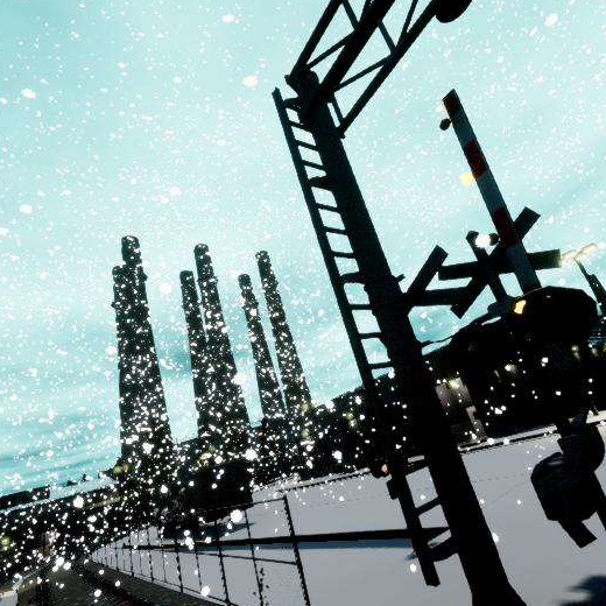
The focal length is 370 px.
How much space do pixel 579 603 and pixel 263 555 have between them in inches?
516

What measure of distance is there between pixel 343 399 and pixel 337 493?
16.2 meters

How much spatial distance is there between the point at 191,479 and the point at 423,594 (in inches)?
782

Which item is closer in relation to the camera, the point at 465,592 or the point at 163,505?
the point at 465,592

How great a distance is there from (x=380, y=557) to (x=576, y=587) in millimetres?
6310

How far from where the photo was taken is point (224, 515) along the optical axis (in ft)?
68.1

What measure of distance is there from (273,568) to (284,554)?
2.58 m

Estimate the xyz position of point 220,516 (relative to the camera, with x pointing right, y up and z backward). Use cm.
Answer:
(-444, -1187, -2064)

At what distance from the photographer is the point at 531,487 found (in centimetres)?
1035

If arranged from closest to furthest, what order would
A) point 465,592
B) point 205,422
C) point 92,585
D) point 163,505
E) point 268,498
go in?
point 465,592 < point 92,585 < point 163,505 < point 268,498 < point 205,422

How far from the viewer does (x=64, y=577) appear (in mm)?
23898

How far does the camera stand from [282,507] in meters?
27.9

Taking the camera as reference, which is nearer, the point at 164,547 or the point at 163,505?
the point at 164,547

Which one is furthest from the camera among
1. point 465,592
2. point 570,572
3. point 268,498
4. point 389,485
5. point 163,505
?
point 268,498

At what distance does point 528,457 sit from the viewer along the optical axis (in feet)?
55.2

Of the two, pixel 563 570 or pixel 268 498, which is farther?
pixel 268 498

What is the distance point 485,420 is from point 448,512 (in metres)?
27.7

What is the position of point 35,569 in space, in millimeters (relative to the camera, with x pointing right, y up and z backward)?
(-26739, -26953, -38856)

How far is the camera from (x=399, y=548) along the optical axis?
10.4 metres

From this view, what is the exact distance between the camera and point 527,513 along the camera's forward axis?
8.28 metres

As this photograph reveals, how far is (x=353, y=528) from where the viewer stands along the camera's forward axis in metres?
12.3

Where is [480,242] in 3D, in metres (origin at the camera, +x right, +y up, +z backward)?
(1.09, 0.36, -2.20)

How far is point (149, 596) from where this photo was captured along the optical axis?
39.3 ft
